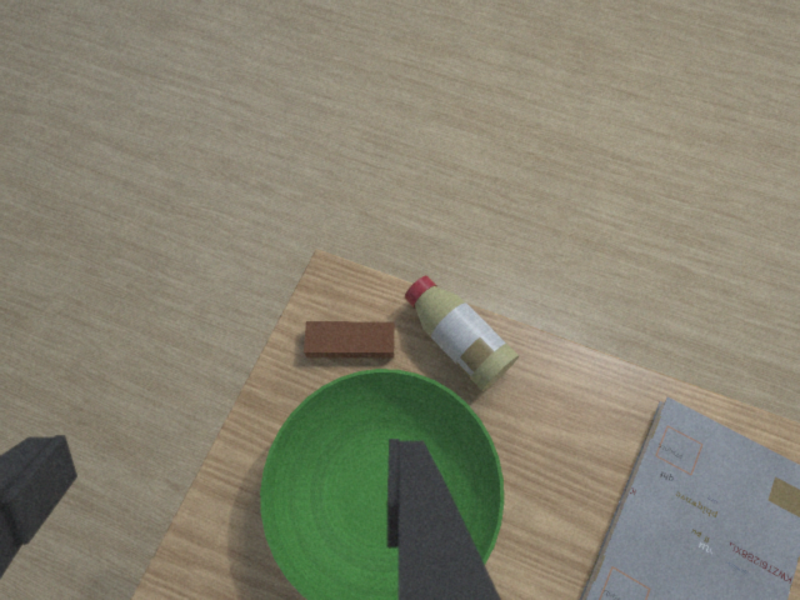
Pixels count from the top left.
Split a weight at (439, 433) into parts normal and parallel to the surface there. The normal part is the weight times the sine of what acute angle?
54 degrees.

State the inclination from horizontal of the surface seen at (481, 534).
58 degrees.

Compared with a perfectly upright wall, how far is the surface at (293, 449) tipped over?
38 degrees.

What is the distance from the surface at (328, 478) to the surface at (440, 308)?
173 millimeters.

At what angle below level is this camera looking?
66 degrees.

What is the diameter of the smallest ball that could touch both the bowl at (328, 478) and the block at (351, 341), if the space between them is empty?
34 millimeters.

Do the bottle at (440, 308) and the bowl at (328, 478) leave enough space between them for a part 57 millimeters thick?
No.

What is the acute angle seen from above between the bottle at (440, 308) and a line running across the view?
49 degrees.

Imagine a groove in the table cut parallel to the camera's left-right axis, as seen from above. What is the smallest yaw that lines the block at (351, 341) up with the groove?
0 degrees.

